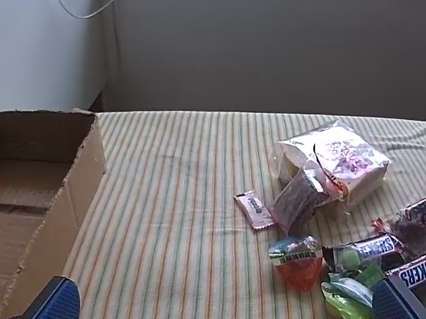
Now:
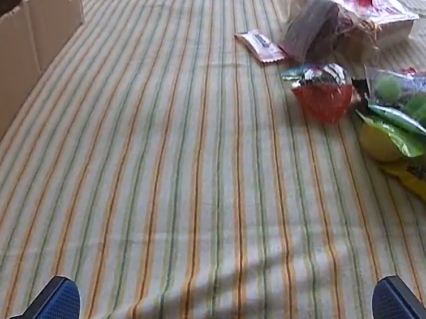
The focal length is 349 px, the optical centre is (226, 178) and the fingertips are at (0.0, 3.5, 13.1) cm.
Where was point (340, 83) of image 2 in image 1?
[313, 256]
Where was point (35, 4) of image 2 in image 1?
[73, 180]
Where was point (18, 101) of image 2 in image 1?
[64, 259]
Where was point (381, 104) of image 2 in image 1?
[343, 273]
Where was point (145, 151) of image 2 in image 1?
[169, 315]
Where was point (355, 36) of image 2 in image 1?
[331, 205]
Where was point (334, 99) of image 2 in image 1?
[307, 272]
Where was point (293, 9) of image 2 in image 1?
[282, 172]
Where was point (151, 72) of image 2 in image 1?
[168, 239]
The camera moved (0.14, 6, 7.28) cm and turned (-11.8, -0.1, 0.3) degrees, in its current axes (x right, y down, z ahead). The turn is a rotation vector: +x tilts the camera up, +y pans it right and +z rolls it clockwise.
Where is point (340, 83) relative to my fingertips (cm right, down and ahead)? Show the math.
Match in image 1: (313, 256)
Lens distortion: too large to triangulate
Estimated depth: about 18.6 cm
Right of the camera: about 6.5 cm
Down from the camera: about -5.4 cm
Offset = (right, down, depth) - fingertips = (6.5, -5.4, 18.6) - (0.0, 3.5, 13.1) = (6.5, -8.9, 5.5) cm
Would closing now pinch that exact spot? no
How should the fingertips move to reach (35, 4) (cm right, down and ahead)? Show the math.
Match in image 1: (73, 180)
Lens distortion: too large to triangulate
Estimated depth: about 17.9 cm
Right of the camera: about -12.3 cm
Down from the camera: about -11.1 cm
Offset = (right, down, depth) - fingertips = (-12.3, -11.1, 17.9) - (0.0, 3.5, 13.1) = (-12.3, -14.6, 4.8) cm
Would closing now pinch that exact spot? no
